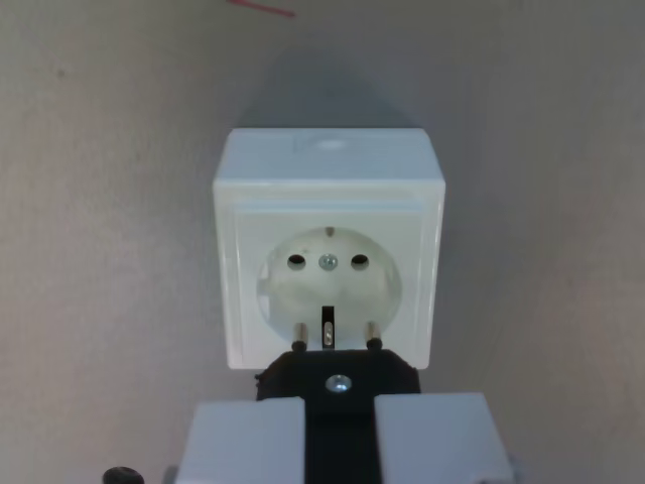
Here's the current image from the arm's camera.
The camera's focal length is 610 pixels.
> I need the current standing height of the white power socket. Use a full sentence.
The white power socket rises 0.052 m from the tabletop.
